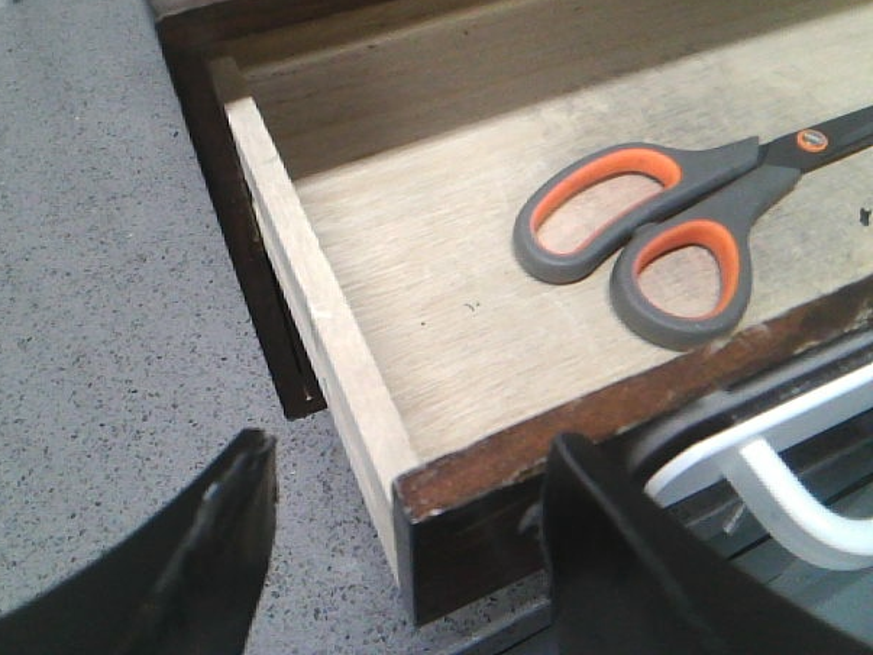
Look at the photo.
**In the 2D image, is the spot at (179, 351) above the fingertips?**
Yes.

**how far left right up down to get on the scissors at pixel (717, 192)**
Right: 4.4 inches / up: 0.4 inches.

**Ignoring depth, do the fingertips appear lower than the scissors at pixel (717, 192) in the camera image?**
Yes.

